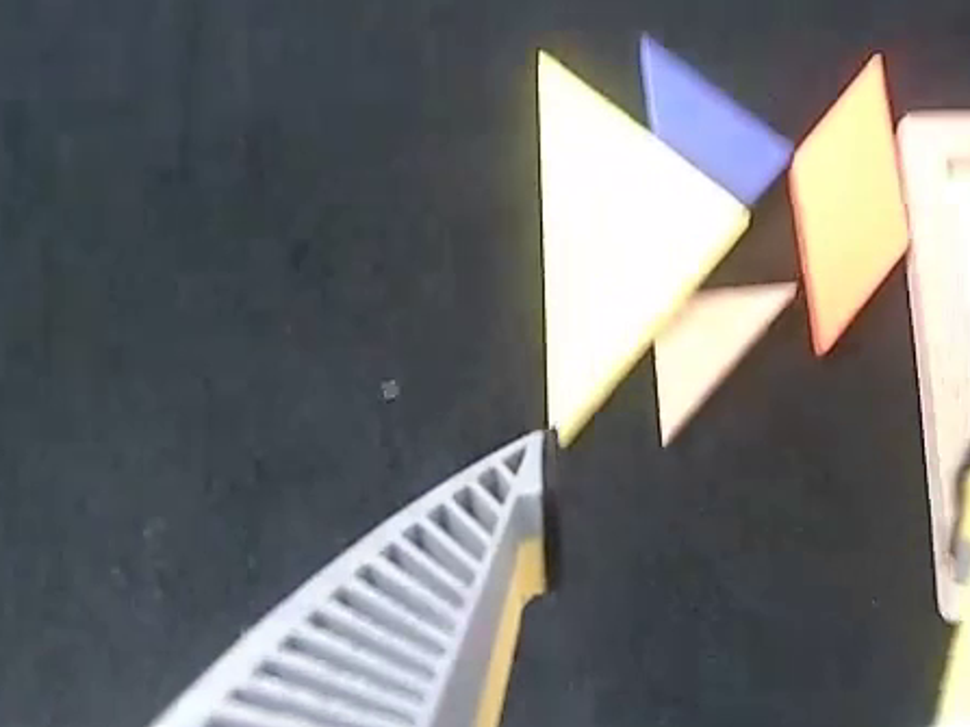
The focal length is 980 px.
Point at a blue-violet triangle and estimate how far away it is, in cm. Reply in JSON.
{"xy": [702, 122], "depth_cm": 24.1}
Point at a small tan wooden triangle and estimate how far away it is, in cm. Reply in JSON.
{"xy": [706, 343], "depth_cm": 23.1}
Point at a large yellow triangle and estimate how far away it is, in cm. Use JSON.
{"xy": [610, 235], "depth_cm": 23.5}
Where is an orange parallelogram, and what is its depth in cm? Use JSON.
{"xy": [847, 202], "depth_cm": 23.7}
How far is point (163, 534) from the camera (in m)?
0.223
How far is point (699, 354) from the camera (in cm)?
23.0
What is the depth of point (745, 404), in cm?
23.0
